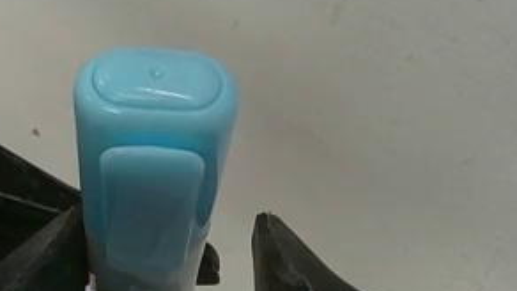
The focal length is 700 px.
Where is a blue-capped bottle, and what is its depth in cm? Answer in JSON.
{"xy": [156, 109], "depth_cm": 10.2}
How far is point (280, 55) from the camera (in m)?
0.435
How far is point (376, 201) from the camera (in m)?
0.391
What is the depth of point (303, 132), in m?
0.416
